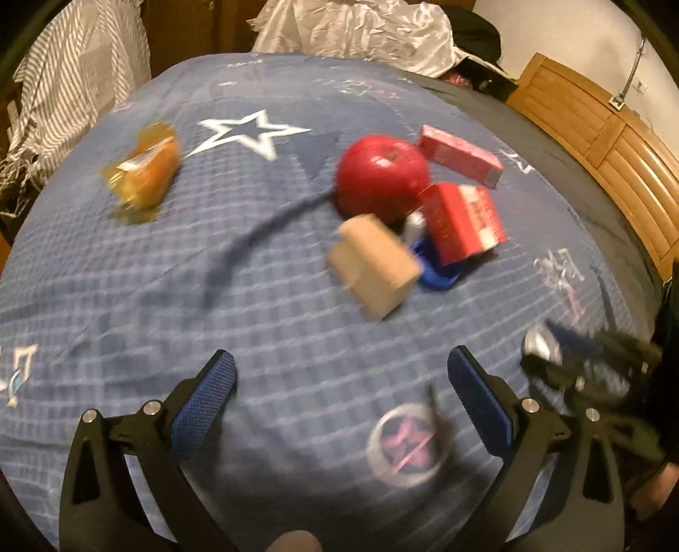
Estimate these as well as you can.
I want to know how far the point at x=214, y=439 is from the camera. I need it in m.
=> 0.091 m
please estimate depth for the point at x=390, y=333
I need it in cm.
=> 14.2 cm
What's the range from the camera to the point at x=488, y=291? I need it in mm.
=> 180 mm
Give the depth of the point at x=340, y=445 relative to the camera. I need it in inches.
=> 4.0 in
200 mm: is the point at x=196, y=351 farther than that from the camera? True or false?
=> False
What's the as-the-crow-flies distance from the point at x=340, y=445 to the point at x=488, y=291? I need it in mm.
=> 154 mm
